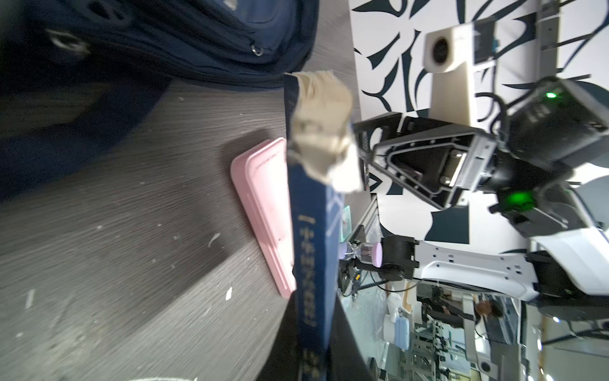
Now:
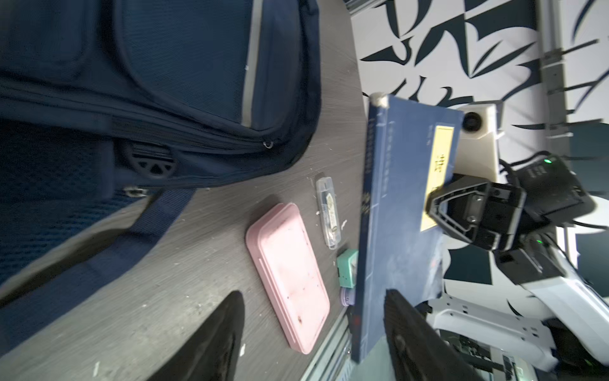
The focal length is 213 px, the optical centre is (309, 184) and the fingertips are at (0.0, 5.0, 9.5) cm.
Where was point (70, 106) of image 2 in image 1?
out of view
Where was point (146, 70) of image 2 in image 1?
out of view
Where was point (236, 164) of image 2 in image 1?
[214, 58]
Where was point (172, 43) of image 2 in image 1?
out of view
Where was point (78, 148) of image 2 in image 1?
out of view
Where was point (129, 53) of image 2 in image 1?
out of view
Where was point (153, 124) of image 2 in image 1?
out of view
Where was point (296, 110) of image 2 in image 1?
[290, 19]
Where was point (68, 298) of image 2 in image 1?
out of view
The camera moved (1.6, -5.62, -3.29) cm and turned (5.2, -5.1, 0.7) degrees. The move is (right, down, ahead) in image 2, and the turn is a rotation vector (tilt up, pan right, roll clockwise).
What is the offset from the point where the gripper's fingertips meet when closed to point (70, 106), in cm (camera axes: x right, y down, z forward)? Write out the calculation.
In image 1: out of view, so can't triangulate
Estimated depth ≈ 12.1 cm
Right of the camera ≈ -13.6 cm
Down from the camera ≈ -4.1 cm
Offset = (right, down, depth) − fingertips = (-13.6, -4.1, 12.1) − (0.0, 5.0, 9.5) = (-13.6, -9.1, 2.6) cm
Between the fingers? no
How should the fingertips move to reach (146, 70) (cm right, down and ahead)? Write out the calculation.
In image 1: out of view, so can't triangulate
Estimated depth ≈ 14.9 cm
Right of the camera ≈ -11.4 cm
Down from the camera ≈ -7.4 cm
Offset = (right, down, depth) − fingertips = (-11.4, -7.4, 14.9) − (0.0, 5.0, 9.5) = (-11.4, -12.4, 5.4) cm
Between the fingers? no
